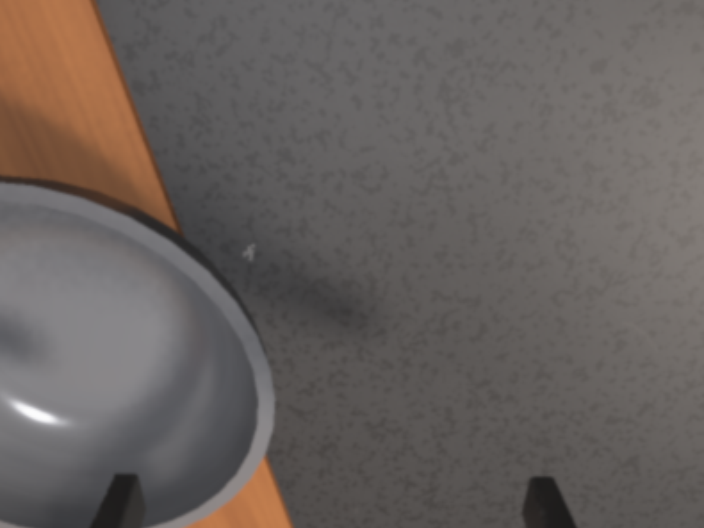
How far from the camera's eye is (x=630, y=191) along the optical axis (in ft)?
0.425

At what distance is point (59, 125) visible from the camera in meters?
0.118

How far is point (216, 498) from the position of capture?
0.436 feet

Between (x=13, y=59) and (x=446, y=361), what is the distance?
103 mm

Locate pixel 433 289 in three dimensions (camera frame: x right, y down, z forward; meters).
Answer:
(0.017, 0.005, 0.140)

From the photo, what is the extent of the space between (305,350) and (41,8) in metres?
0.083

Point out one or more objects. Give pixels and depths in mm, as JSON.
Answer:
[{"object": "bowl", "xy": [36, 355], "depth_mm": 139}]

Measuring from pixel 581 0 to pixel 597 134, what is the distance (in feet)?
0.078

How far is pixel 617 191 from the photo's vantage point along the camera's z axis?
0.425ft

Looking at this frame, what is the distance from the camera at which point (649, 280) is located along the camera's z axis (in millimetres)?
140

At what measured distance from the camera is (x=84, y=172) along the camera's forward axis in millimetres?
123

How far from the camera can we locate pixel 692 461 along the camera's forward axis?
16.6cm

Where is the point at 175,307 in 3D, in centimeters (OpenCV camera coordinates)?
(-3.6, 0.9, 13.3)

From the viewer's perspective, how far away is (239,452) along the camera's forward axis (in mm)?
131
